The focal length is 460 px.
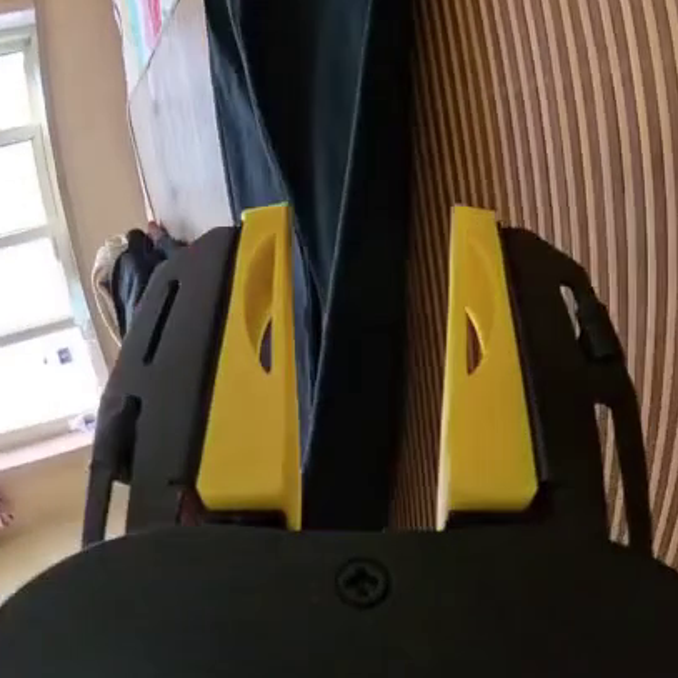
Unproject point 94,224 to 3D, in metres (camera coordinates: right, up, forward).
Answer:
(-0.869, 0.366, 1.477)

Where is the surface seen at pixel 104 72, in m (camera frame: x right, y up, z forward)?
(-0.820, 0.855, 1.282)

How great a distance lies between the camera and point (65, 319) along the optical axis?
1646 millimetres

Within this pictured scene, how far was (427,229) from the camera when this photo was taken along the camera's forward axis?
0.801ft

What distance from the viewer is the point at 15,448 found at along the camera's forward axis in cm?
168.4

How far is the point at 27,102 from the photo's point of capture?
52.12 inches

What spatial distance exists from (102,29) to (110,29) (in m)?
0.03

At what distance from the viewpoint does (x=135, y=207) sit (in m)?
1.51

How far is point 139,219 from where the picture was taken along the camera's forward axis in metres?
1.53

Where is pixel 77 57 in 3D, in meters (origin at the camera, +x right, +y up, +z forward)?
(-0.907, 0.889, 1.224)

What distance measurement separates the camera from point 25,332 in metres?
1.59

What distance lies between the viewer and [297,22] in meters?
0.24

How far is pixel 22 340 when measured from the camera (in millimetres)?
1596
